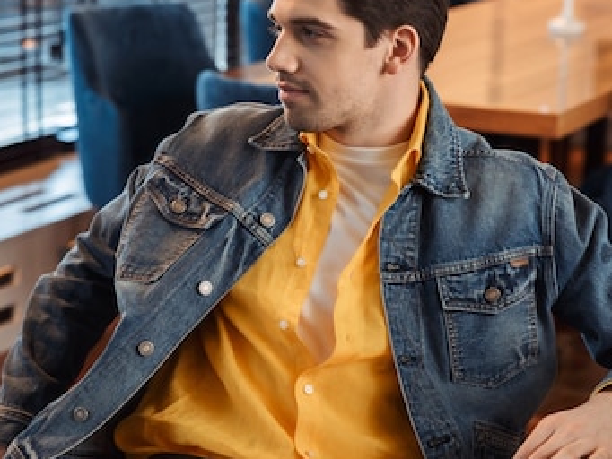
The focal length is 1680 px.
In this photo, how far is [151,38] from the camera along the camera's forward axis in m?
4.26

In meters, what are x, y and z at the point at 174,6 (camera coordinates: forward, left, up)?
(4.37, 0.34, 0.58)

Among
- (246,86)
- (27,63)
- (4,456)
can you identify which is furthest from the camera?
(27,63)

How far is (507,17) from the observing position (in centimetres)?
551

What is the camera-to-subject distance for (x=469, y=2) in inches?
254

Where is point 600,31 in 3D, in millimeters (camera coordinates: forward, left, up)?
(5131, -896, 604)

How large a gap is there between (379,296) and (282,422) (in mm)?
174

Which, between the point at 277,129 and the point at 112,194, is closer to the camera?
the point at 277,129

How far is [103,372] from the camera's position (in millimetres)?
1804

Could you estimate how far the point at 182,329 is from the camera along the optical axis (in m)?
1.83

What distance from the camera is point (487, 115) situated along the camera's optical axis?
12.1 feet

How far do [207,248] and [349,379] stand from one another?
0.21 meters

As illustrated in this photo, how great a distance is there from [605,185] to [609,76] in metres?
0.37

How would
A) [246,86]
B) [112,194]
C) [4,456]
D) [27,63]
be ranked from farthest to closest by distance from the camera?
[27,63]
[112,194]
[246,86]
[4,456]

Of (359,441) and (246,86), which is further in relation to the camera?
(246,86)

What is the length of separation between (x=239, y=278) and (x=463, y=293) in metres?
0.25

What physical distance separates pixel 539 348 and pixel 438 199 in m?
0.20

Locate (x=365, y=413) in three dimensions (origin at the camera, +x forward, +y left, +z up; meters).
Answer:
(1.82, -0.06, -0.20)

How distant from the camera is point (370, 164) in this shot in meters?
1.92

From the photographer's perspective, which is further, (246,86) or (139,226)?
(246,86)

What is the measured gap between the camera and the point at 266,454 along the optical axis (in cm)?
181

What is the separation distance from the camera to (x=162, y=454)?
1.86 meters

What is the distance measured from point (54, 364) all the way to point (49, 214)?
2.66 meters
